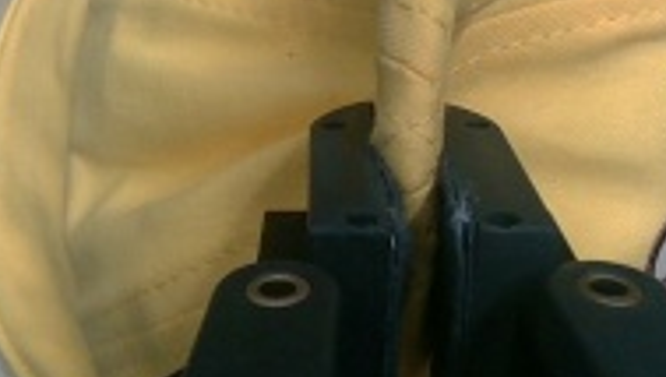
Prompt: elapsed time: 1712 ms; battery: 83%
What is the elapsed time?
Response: The elapsed time is 1712 ms.

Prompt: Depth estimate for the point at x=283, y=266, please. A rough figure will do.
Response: 0.08 m

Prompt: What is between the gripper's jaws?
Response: A fold or strip of yellow stitched fabric is between the jaws.

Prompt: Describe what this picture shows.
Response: A close-up view shows a black two-jawed gripper around a raised strip of yellow fabric, with more of the stitched yellow cloth filling the background.

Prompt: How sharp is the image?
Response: The image is somewhat blurry and low in detail.

